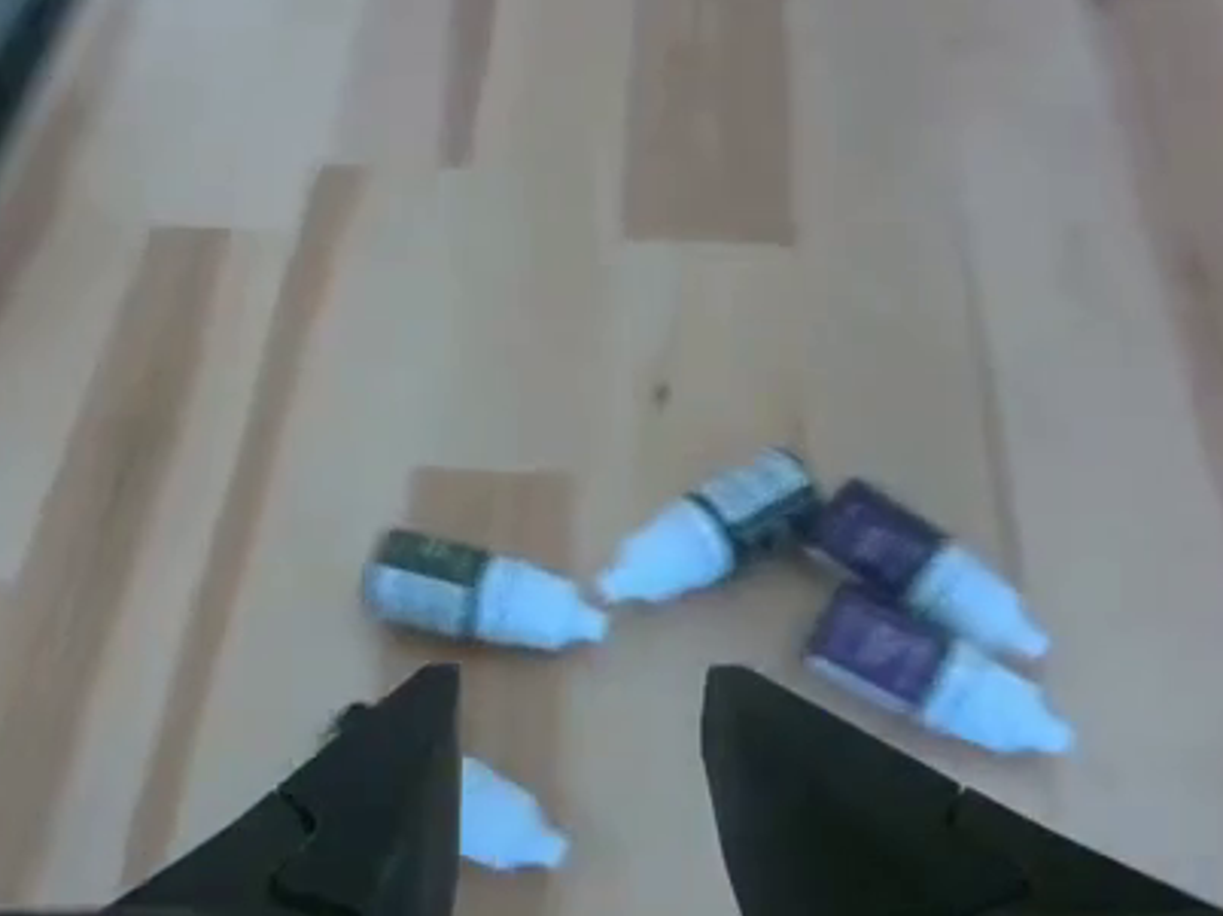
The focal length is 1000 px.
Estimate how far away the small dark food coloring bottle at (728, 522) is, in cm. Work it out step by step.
Actual span ~ 4.8 cm
Endpoints: (599, 590), (810, 480)
Apparent span = sqrt((810 - 599)**2 + (590 - 480)**2) = 238 px
Distance = focal length * actual span / apparent span = 1000 * 4.8 / 238 = 20.2 cm
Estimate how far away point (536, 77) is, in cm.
29.5
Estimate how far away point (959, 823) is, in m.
0.068
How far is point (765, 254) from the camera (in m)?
0.255
